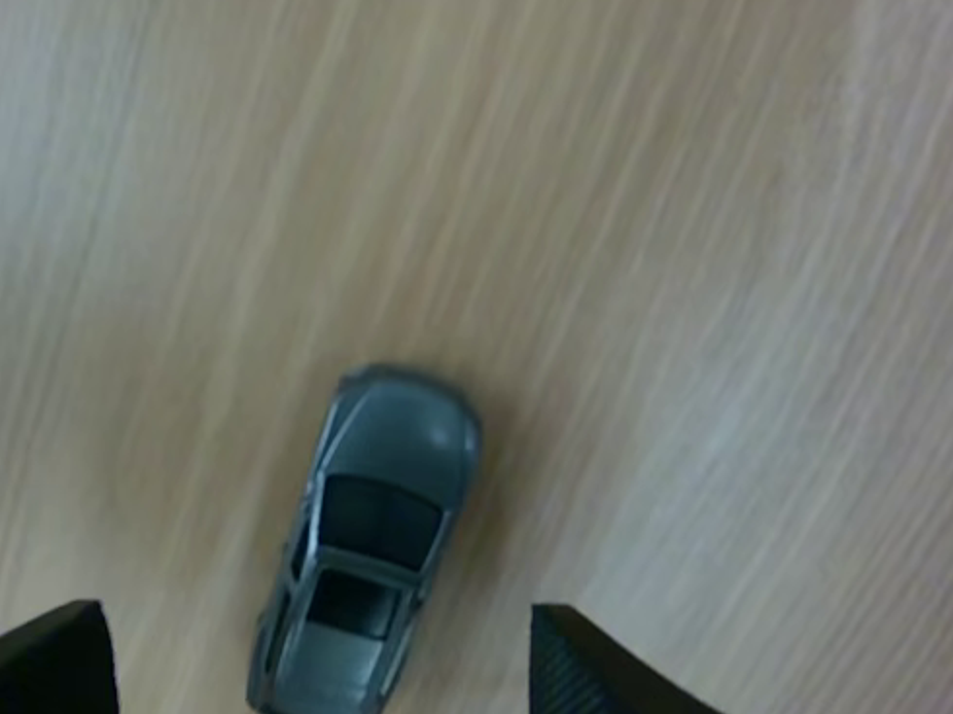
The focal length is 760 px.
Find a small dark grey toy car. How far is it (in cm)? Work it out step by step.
Location: (403, 436)
Edges: (293, 528), (433, 575)
Span in the image = sqrt((433 - 293)^2 + (575 - 528)^2) = 148 px
True span ≈ 2.4 cm
Depth = focal length * true span / span in the image = 760 * 2.4 / 148 = 12.3 cm
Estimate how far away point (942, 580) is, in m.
0.139
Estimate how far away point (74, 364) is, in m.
0.132
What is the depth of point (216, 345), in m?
0.131
